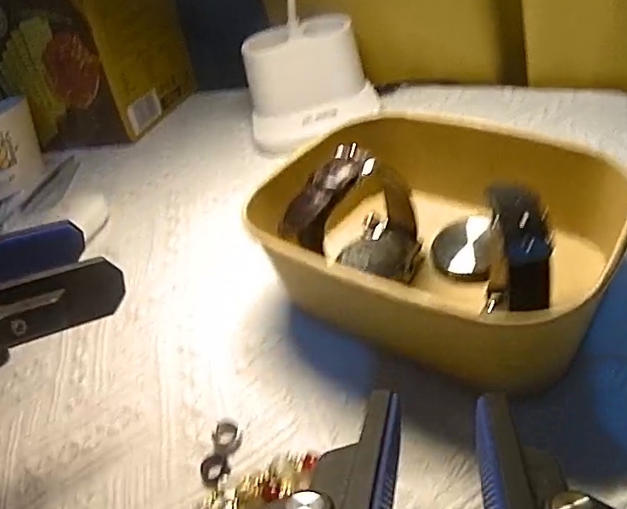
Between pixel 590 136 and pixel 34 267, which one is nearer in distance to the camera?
pixel 34 267

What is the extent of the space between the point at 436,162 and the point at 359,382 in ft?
0.426

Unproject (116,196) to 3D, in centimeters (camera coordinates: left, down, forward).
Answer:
(16.6, -4.8, 41.2)

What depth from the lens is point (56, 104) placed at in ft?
1.597

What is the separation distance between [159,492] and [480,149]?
0.224 m

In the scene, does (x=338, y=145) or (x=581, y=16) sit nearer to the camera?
(x=338, y=145)

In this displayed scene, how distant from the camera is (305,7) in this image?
42.6cm

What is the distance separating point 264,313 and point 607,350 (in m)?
0.165

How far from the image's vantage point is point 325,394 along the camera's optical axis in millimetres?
217

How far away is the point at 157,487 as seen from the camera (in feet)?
0.665

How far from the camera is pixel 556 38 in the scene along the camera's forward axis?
354 mm

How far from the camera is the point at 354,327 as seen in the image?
0.220 m

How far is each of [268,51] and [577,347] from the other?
318 mm

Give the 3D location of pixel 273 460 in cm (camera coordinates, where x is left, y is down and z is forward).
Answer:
(1.9, 8.2, 19.9)

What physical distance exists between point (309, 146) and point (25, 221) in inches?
12.16

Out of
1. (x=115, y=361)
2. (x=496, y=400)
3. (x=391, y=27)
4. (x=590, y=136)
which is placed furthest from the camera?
(x=391, y=27)

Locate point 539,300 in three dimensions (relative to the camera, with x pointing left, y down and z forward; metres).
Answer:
(-0.076, 0.016, 0.164)

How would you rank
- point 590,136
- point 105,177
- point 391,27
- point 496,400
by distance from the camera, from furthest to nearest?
point 105,177 > point 391,27 > point 590,136 > point 496,400

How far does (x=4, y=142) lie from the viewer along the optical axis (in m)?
0.442

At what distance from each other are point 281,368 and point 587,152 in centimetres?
17.2

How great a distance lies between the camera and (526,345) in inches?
6.26

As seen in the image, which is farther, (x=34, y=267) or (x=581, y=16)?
(x=581, y=16)

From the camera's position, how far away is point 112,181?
17.27 inches
